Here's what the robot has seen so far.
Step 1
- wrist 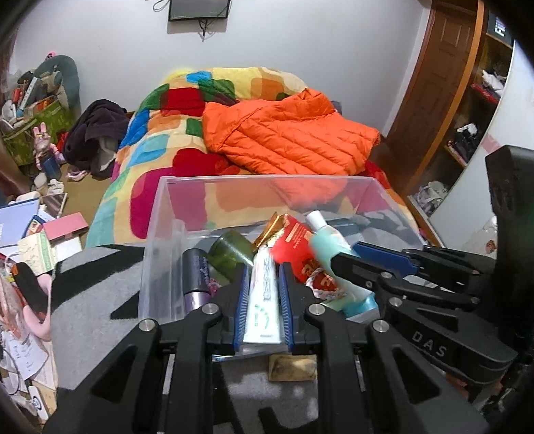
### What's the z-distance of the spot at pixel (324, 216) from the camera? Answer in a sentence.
The z-distance from the camera to the spot at pixel (324, 216) is 27.4 centimeters.

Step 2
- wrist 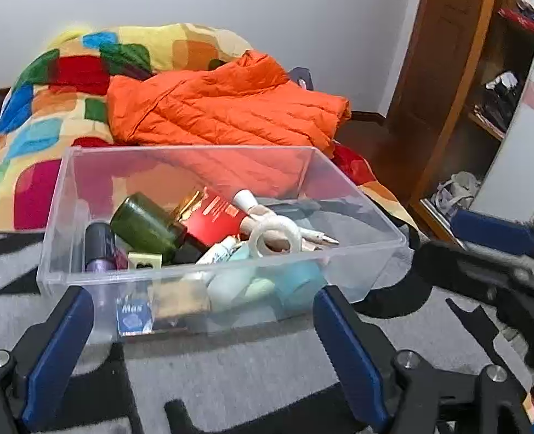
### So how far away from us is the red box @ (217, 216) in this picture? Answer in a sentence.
The depth of the red box @ (217, 216) is 29.5 centimeters.

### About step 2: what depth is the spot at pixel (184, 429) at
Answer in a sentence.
The range from the camera to the spot at pixel (184, 429) is 16.7 centimeters.

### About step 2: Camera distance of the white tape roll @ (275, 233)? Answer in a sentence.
The distance from the camera to the white tape roll @ (275, 233) is 27.6 centimeters.

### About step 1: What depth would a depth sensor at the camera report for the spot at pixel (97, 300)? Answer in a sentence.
The distance between the lens and the spot at pixel (97, 300) is 14.6 centimeters.

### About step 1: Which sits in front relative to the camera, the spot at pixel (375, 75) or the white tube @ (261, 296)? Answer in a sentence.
In the depth comparison of the spot at pixel (375, 75) and the white tube @ (261, 296), the closer one is the white tube @ (261, 296).

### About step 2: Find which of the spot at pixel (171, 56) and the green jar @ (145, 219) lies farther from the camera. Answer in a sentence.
Comparing how far the spot at pixel (171, 56) and the green jar @ (145, 219) are from the camera, the farther is the spot at pixel (171, 56).

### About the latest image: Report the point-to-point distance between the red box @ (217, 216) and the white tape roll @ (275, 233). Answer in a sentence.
The white tape roll @ (275, 233) lies at a distance from the red box @ (217, 216) of about 5.6 centimeters.

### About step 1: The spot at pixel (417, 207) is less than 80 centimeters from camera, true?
no

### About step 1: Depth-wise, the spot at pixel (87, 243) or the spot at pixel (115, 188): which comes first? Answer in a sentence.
Out of the spot at pixel (87, 243) and the spot at pixel (115, 188), closest to the camera is the spot at pixel (87, 243).

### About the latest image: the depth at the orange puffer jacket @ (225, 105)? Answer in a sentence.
The z-distance from the camera to the orange puffer jacket @ (225, 105) is 61.3 centimeters.

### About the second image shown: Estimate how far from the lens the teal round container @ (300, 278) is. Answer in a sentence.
The z-distance from the camera to the teal round container @ (300, 278) is 22.3 centimeters.

